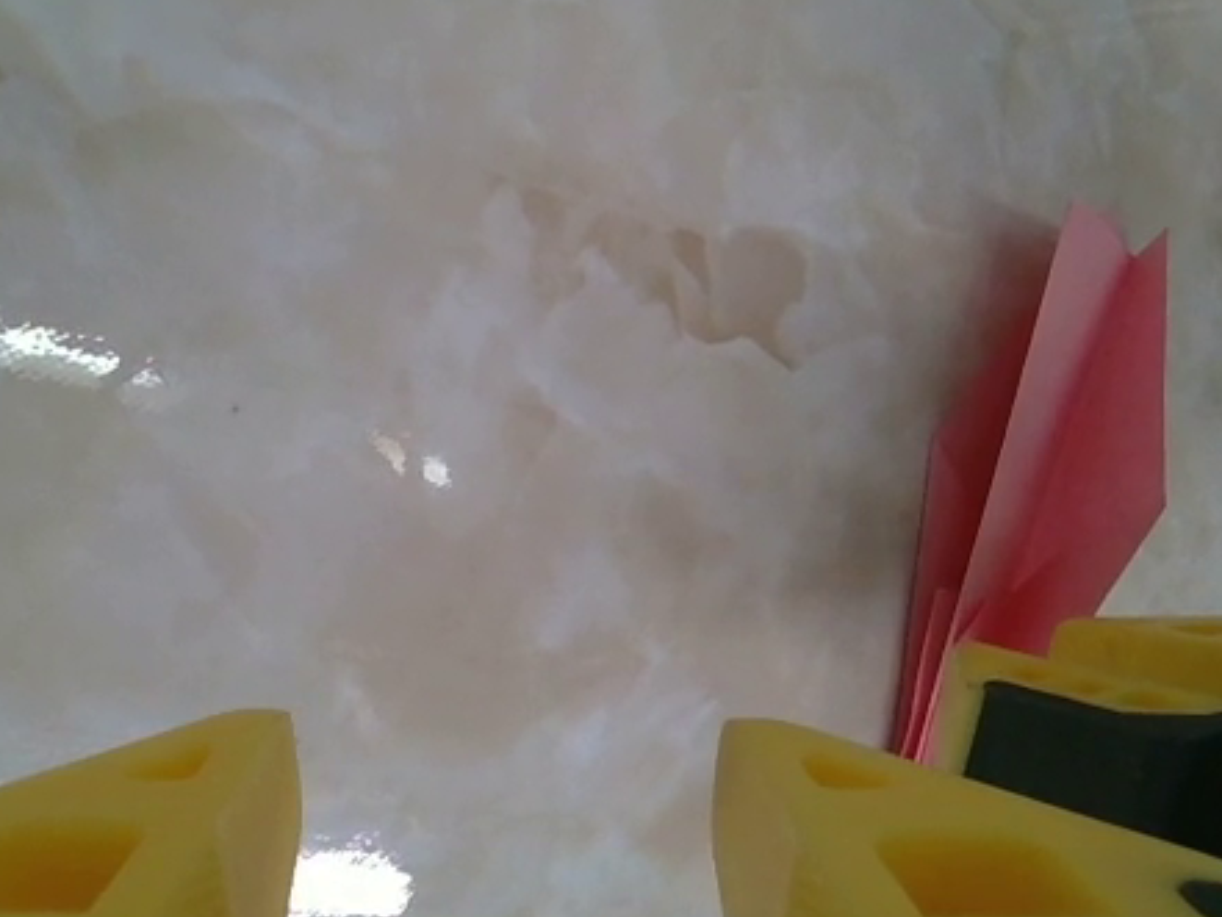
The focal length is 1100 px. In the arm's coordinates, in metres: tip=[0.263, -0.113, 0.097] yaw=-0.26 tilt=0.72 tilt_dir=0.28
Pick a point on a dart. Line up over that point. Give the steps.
Dart: pixel (1062, 444)
Where the gripper would land: (161, 546)
Error right in the image ~ 0.234 m
Error up in the image ~ -0.006 m (as if seen from straight overhead; perspective puts the point's pixel above the landing spot)
Image right, in the arm's axes = (cos(yaw), sin(yaw)) = (cos(-0.26), sin(-0.26)) = (0.966, -0.257)
Image up, in the arm's axes = (-sin(yaw), cos(yaw)) = (0.257, 0.966)
Move = error right * image right + error up * image up = 0.234 * (0.966, -0.257) + (-0.006) * (0.257, 0.966) = (0.225, -0.066) m
New position = tip + move = (0.263, -0.113) + (0.225, -0.066) = (0.488, -0.179) m
Length of the move = sqrt(0.225**2 + (-0.066)**2) = 0.234 m
Lined up before moving (within 0.02 m)? 0.234 >= 0.02, so no
